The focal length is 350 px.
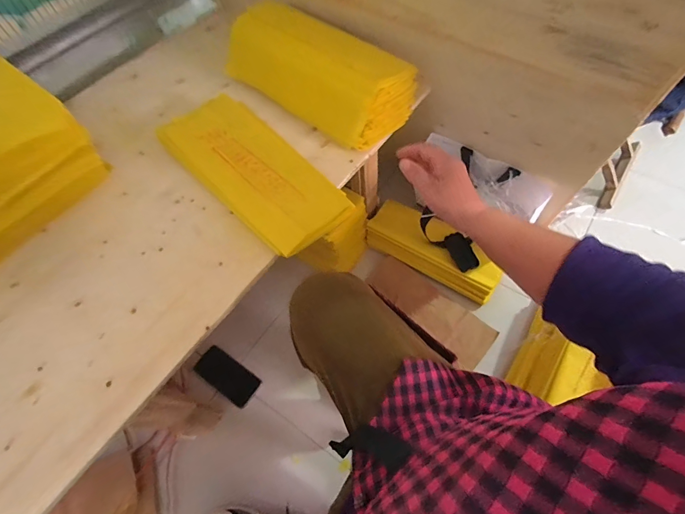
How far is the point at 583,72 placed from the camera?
527 millimetres

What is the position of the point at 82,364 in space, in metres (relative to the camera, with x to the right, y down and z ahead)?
(-0.361, 0.151, 0.505)

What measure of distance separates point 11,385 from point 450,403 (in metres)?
0.582

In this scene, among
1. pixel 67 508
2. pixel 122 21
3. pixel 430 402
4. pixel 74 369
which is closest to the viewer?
pixel 430 402

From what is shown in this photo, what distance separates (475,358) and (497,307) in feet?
0.464

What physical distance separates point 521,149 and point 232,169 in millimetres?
599

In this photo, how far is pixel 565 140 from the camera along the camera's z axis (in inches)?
26.42

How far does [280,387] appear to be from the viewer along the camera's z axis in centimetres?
85.1

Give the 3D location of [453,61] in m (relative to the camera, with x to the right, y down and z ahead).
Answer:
(0.209, -0.362, 0.672)

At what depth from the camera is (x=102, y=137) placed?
753 mm

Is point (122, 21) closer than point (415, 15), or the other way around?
point (415, 15)

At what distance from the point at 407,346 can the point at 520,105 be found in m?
0.523

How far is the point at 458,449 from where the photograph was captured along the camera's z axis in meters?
0.224

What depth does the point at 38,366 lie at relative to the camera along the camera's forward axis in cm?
51.0

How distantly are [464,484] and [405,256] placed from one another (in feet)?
2.605

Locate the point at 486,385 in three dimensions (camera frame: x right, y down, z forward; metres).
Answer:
(0.174, 0.156, 0.413)

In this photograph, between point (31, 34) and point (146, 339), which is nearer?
point (146, 339)

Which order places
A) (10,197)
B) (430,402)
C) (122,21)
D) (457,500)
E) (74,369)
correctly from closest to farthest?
1. (457,500)
2. (430,402)
3. (74,369)
4. (10,197)
5. (122,21)

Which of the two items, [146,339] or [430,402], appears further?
[146,339]

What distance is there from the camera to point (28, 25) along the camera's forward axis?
0.751 meters

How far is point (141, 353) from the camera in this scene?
504 mm

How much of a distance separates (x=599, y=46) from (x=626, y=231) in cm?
77.1

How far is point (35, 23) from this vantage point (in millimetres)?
760
